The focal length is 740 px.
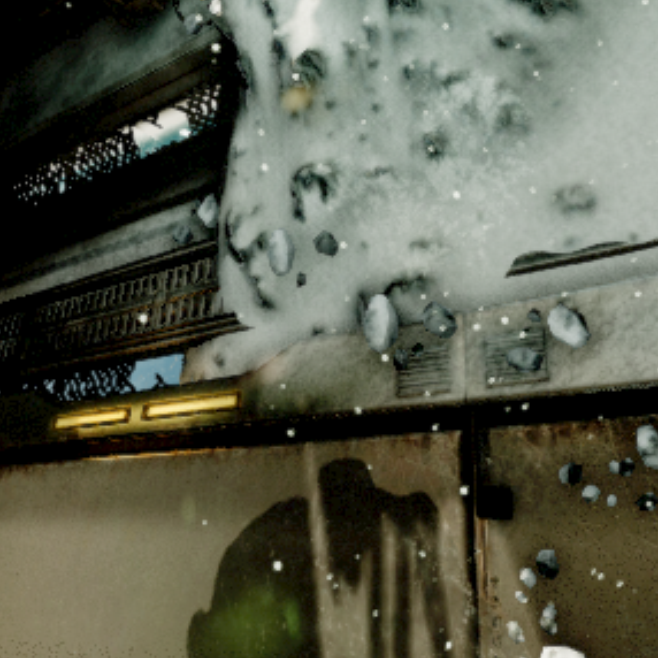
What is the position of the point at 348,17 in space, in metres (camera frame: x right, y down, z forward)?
(0.08, -1.38, 3.07)

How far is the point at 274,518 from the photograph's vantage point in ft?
10.2

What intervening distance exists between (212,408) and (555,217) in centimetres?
172

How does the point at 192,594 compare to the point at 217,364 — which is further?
the point at 217,364

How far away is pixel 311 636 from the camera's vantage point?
285cm

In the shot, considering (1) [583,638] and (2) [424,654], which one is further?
(2) [424,654]

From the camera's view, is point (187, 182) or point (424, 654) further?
point (187, 182)

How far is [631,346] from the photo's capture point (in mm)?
2399

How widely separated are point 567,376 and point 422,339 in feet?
1.86

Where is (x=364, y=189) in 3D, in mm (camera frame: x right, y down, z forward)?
(146, -610, 3102)

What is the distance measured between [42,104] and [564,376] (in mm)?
3832

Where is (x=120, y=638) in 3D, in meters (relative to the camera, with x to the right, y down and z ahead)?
(-0.92, 1.31, 3.41)

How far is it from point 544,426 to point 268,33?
213cm

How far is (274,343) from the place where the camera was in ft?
11.0

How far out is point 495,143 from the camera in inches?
111

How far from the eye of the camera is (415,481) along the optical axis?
277 centimetres

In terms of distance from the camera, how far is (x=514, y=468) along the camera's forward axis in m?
2.57

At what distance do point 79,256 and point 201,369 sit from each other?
154 cm

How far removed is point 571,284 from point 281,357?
50.0 inches

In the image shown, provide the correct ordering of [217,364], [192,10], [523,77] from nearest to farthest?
[523,77] → [217,364] → [192,10]

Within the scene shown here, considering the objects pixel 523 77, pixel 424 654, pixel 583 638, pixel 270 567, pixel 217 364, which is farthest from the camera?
pixel 217 364

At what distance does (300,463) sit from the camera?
3098mm

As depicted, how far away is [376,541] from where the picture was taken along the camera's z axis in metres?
2.80
